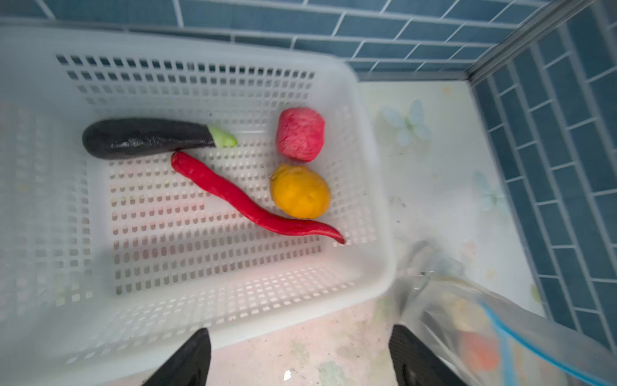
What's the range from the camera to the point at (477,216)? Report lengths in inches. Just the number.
17.3

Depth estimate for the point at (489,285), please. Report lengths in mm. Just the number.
418

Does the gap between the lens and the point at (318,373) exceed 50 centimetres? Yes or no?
No.

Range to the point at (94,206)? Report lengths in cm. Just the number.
25.2

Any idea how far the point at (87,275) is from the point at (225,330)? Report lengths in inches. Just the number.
7.2

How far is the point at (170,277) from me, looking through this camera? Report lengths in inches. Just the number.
10.4

